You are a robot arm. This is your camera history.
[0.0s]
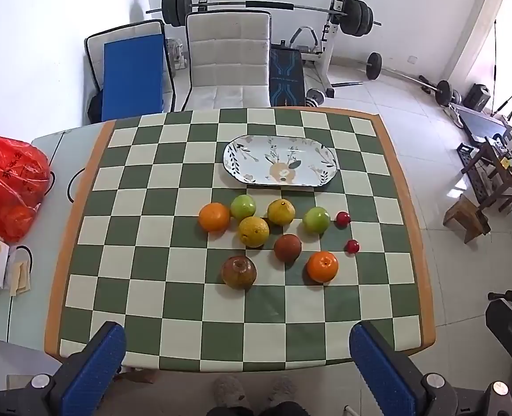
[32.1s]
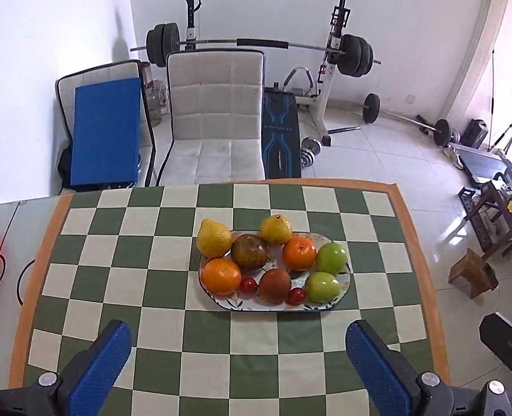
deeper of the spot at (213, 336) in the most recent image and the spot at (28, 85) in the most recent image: the spot at (28, 85) in the most recent image
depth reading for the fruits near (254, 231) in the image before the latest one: 0.510 m
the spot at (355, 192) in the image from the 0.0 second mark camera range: 0.641 m
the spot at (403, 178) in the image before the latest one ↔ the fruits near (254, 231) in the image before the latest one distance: 0.471 m
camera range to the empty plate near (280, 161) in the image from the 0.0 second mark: 0.664 m
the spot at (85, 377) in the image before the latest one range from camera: 0.065 m
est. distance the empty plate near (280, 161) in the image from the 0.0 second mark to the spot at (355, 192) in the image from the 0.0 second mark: 0.199 m
